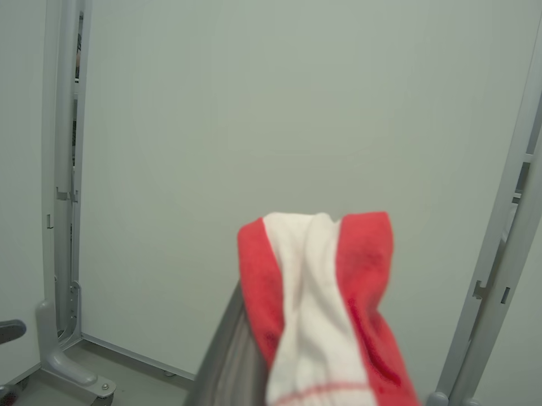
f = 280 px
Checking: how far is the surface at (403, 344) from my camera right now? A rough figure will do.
571 millimeters
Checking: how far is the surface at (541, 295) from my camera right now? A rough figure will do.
502 millimeters
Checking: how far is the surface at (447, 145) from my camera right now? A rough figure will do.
545 millimeters
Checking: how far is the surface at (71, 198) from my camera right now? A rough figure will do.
764 millimeters
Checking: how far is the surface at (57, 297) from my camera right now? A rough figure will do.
745 millimeters
